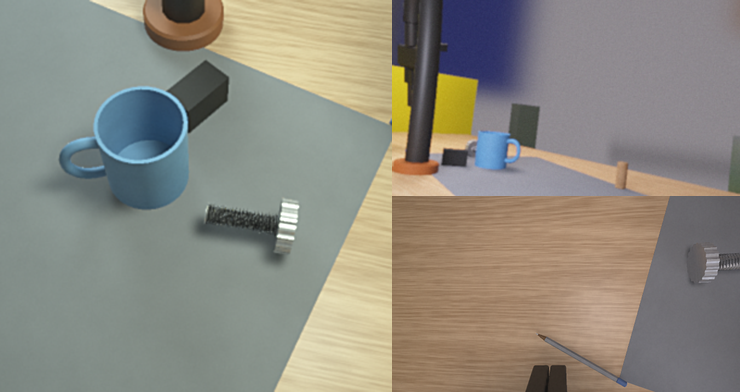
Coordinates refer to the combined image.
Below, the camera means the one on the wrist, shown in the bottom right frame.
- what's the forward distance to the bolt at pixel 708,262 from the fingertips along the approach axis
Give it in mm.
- approx. 72 mm
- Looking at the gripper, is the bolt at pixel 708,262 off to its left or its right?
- right
